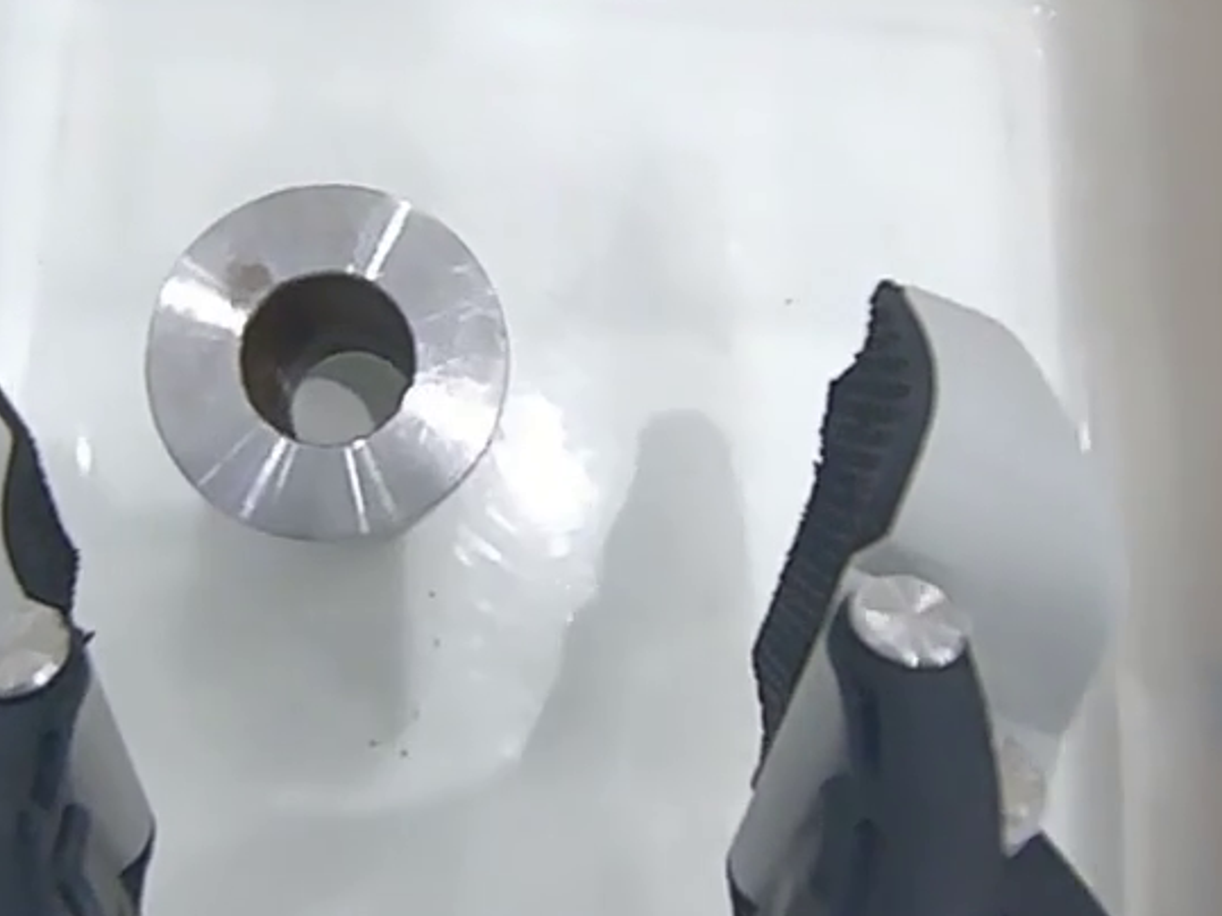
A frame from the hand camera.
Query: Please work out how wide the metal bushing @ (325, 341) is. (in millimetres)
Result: 37 mm
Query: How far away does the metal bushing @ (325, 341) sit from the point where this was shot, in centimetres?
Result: 12.5 cm
